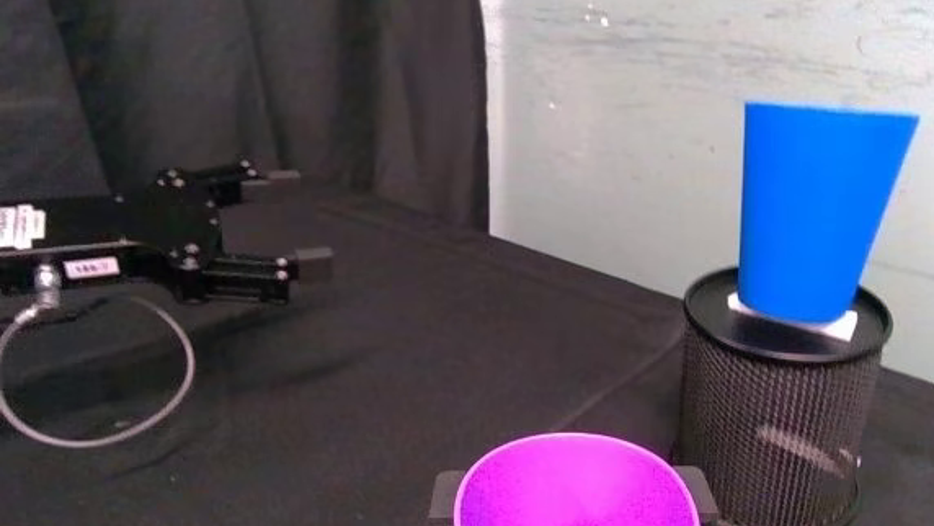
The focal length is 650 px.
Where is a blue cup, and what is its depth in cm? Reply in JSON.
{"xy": [822, 169], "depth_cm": 22.8}
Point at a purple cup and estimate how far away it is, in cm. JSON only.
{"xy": [578, 525], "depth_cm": 16.6}
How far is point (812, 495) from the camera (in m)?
0.271
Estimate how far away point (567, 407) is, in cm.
38.0
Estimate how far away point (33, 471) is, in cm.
33.2
